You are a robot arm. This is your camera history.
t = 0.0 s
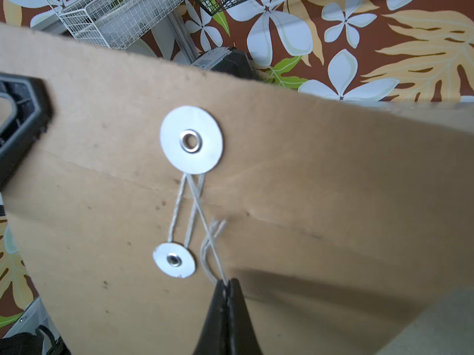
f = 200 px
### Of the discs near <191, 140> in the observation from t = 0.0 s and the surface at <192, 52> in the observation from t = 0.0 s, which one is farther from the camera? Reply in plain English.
The surface at <192, 52> in the observation from t = 0.0 s is the farther one.

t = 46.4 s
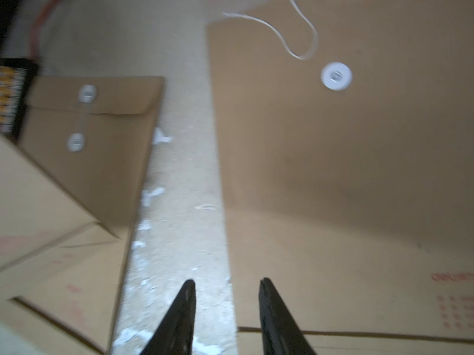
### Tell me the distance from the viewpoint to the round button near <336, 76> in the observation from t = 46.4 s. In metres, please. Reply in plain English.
Estimated at 0.190 m.

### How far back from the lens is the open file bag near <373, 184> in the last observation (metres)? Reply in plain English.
Close to 0.174 m.

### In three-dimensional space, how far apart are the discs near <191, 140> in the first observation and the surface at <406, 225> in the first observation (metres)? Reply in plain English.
Roughly 0.083 m in a straight line.

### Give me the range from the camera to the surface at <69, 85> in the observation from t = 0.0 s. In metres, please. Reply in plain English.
The camera is 0.077 m from the surface at <69, 85> in the observation from t = 0.0 s.

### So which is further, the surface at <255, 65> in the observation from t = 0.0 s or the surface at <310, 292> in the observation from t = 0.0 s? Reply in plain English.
The surface at <255, 65> in the observation from t = 0.0 s, by depth.

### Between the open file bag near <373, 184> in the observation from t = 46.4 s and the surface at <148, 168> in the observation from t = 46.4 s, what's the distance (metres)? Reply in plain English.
approx 0.227 m

